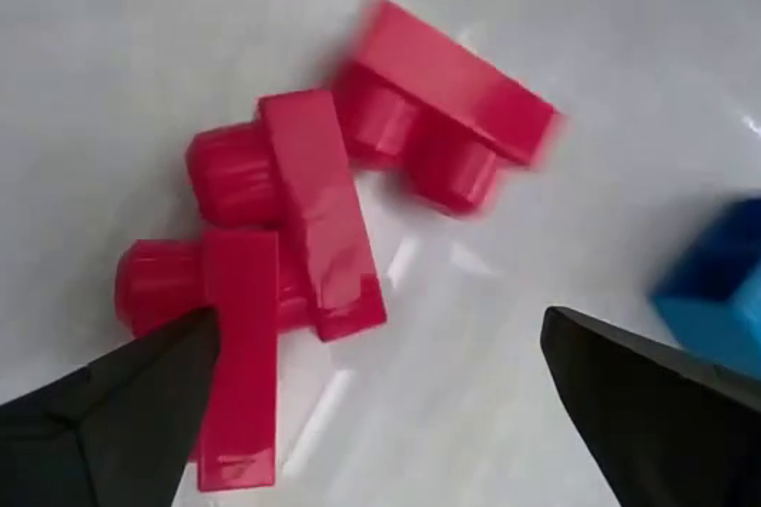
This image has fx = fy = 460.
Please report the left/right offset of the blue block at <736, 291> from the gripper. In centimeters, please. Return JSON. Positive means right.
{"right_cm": 11.8}
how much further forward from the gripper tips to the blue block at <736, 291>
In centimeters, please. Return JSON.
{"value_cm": 3.9}
